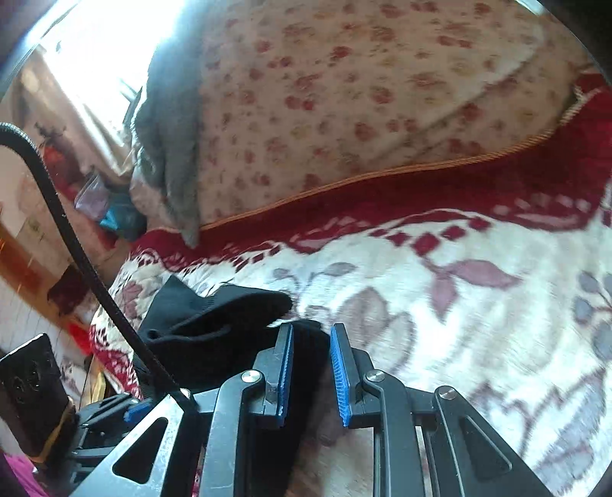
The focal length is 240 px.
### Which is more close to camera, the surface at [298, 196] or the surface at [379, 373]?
Closer: the surface at [379, 373]

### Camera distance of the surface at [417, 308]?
That's 15.8 cm.

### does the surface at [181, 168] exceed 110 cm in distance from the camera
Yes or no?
no

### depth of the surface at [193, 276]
Roughly 47.7 cm.

